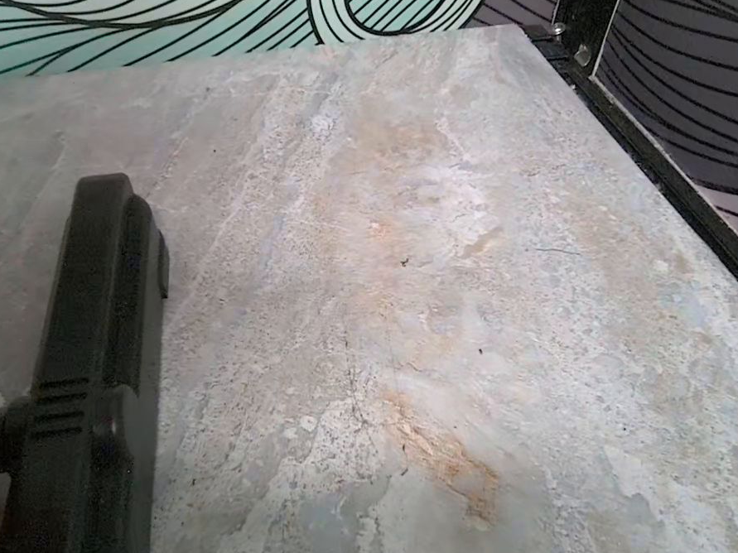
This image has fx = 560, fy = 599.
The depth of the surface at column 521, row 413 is 22.2 cm.
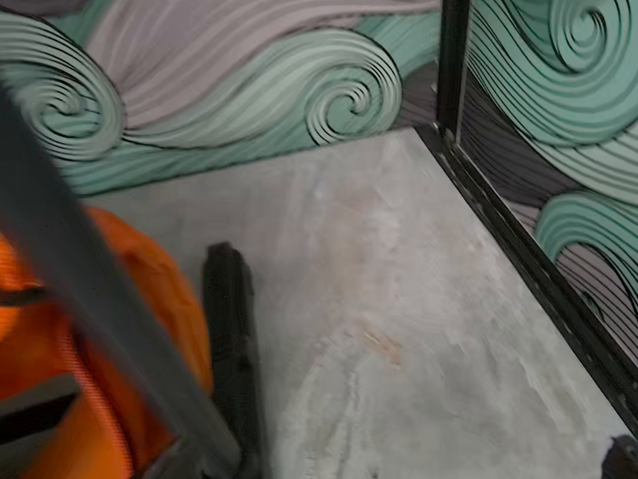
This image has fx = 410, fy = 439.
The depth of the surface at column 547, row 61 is 37.2 cm.
